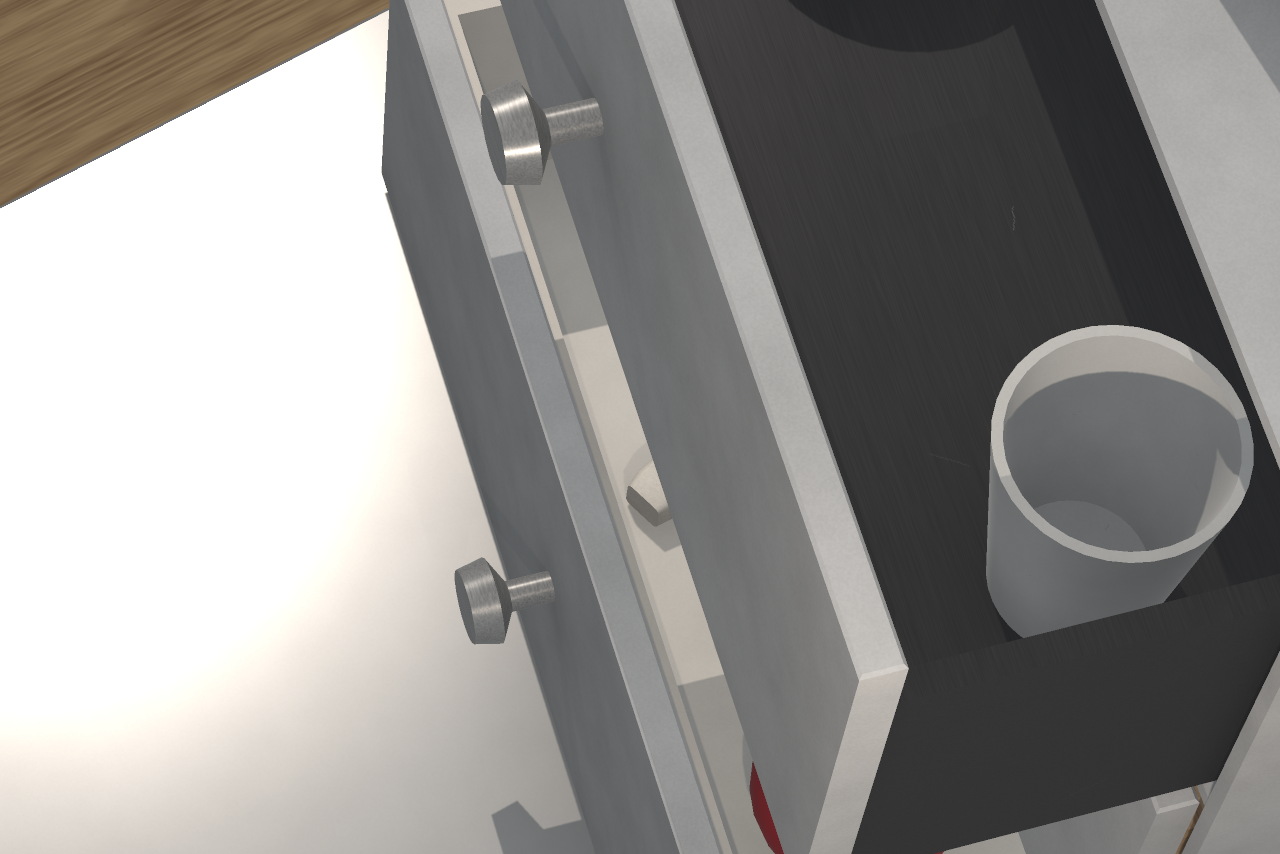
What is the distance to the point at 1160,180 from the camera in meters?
1.294

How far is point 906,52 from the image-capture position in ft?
4.286

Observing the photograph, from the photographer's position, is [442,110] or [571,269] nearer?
[442,110]

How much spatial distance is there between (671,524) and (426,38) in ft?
0.631

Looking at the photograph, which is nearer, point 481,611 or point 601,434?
point 481,611

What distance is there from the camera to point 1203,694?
115.6 cm

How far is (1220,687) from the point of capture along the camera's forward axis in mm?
1155

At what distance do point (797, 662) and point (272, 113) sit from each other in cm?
55.4

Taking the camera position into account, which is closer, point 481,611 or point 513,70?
point 481,611

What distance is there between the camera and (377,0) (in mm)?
2660

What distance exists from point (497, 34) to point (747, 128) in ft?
0.851

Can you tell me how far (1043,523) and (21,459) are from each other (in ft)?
1.681

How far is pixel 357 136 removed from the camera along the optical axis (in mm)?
1631

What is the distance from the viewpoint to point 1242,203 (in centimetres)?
112.5

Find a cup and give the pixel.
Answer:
[1108,475]

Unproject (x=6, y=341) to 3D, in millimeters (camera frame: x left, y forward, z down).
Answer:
(214, 1586, -29)

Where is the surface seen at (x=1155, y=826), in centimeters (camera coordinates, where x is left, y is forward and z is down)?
(-13.5, 123.1, 10.5)

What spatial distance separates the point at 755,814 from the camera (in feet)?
4.882
